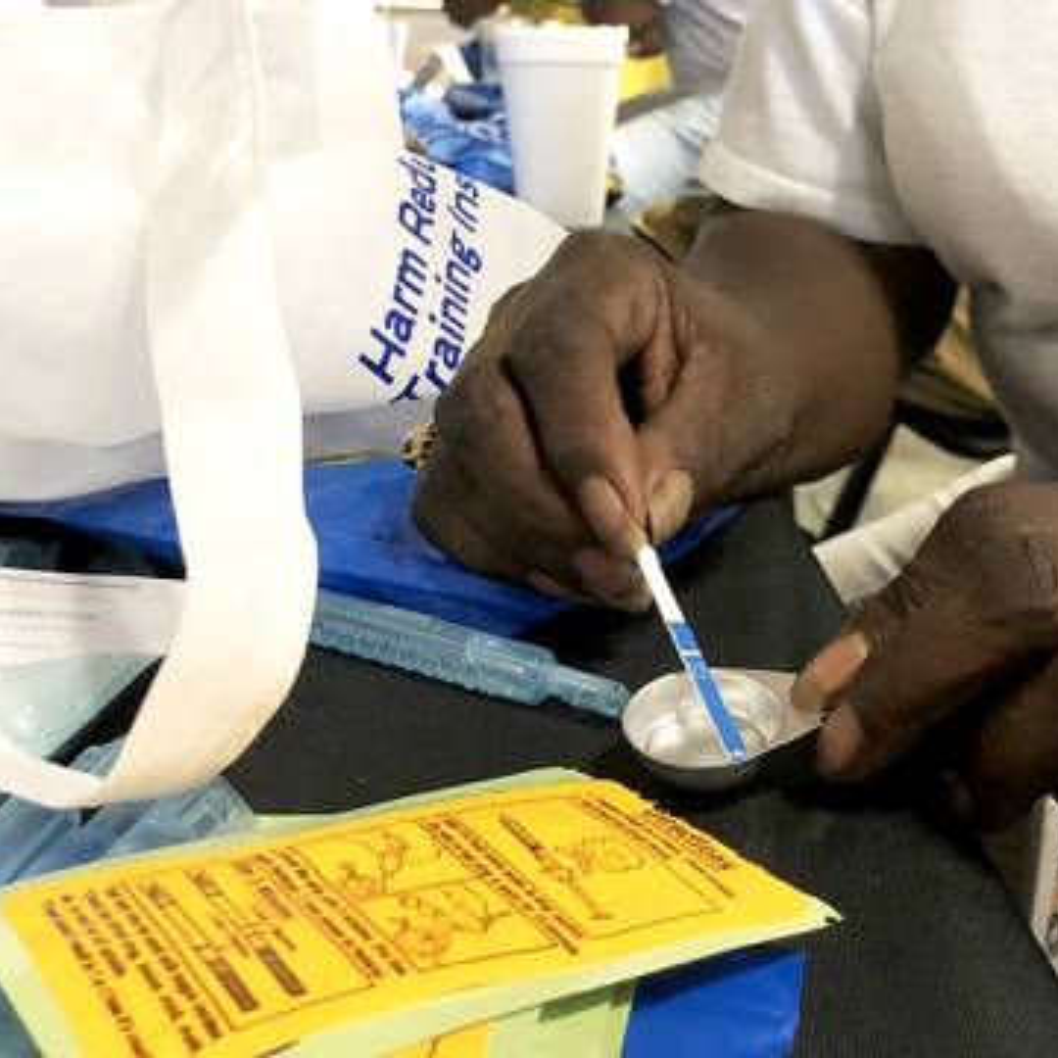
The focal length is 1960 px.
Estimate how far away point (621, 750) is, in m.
0.539
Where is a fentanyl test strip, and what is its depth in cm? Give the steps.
Pixel: (692, 656)
Opposite edges: (642, 548), (739, 762)
Apparent size = √((739 − 642)² + (762 − 548)²) = 235 px
Physical size ≈ 6.7 cm
Distance = focal length × physical size ÷ apparent size = 1960 × 6.7 ÷ 235 = 55.9 cm
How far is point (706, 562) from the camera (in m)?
0.646
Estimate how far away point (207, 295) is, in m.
0.495
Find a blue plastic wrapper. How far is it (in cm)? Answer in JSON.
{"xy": [345, 542], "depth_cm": 61.4}
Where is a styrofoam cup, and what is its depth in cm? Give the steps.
Pixel: (562, 116)
Opposite edges: (556, 27), (565, 224)
Apparent size = √((565 − 556)² + (224 − 27)²) = 197 px
Physical size ≈ 10.4 cm
Distance = focal length × physical size ÷ apparent size = 1960 × 10.4 ÷ 197 = 103.5 cm
